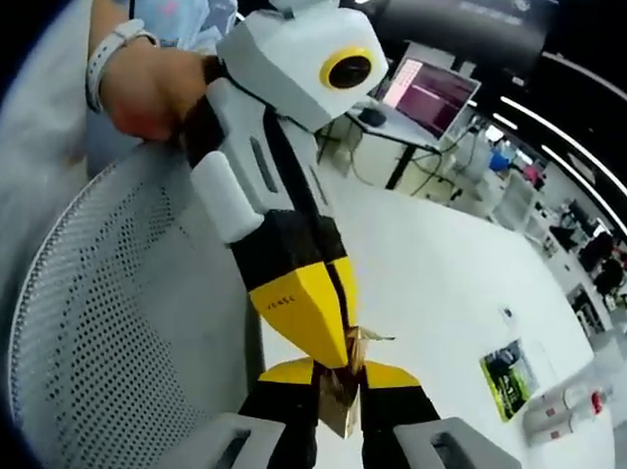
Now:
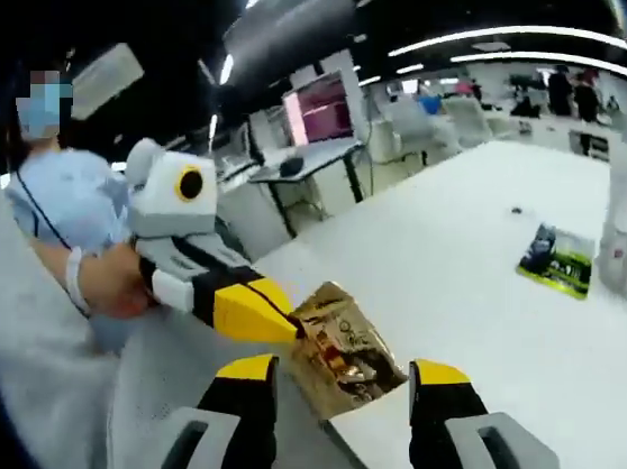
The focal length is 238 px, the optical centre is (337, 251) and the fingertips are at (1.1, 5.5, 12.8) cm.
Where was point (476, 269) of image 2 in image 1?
[456, 335]
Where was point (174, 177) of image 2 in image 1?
[339, 47]
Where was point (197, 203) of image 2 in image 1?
[332, 95]
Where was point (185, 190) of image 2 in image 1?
[336, 71]
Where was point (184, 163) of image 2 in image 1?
[365, 42]
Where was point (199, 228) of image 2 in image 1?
[305, 120]
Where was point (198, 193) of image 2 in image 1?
[345, 87]
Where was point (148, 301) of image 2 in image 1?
[169, 139]
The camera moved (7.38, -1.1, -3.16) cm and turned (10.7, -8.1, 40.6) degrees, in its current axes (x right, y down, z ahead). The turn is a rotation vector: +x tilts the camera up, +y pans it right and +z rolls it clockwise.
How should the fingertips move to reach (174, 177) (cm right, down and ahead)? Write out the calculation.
In image 1: (339, 47)
Lens distortion: too large to triangulate
Depth by eye ≈ 13.7 cm
Right of the camera ≈ -11.8 cm
Down from the camera ≈ -5.4 cm
From the fingertips = (right, down, depth) − fingertips = (-11.8, -5.4, 13.7) − (1.1, 5.5, 12.8) = (-12.9, -10.9, 0.9) cm
If I closed now, would that point be between the fingertips? no
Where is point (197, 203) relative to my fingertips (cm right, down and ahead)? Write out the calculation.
In image 1: (332, 95)
Lens distortion: too large to triangulate
Depth by eye ≈ 16.1 cm
Right of the camera ≈ -11.1 cm
Down from the camera ≈ -3.8 cm
From the fingertips = (right, down, depth) − fingertips = (-11.1, -3.8, 16.1) − (1.1, 5.5, 12.8) = (-12.2, -9.3, 3.3) cm
If I closed now, would that point be between the fingertips? no
